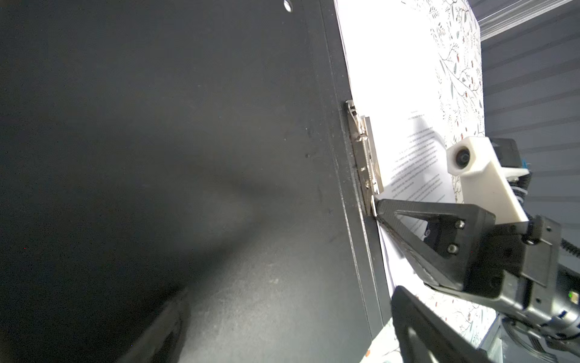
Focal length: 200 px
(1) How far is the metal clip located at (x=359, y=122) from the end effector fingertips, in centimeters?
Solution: 14.5 centimeters
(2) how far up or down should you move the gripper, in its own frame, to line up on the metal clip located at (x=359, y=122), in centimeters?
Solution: up 5.1 centimeters
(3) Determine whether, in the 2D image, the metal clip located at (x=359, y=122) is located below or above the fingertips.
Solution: above
